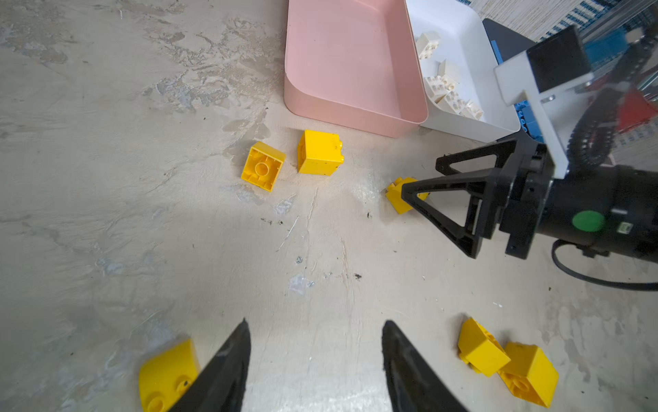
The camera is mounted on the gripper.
Pushing the cream white lego located at [428, 42] away from the yellow brick located at [320, 158]: left or right, camera view?
=> right
Going straight to the cream white lego located at [428, 42] from the yellow brick located at [320, 158], does the wrist move toward the image's right or left side?
=> right
If y grows downward from the top of the photo, does the cream white lego located at [428, 42] have a bigger y than the yellow brick located at [320, 158]?
=> no
Suppose a cable pulls the cream white lego located at [428, 42] and the yellow brick located at [320, 158] toward the lens at the same speed. Does the yellow brick located at [320, 158] arrive first?
=> yes
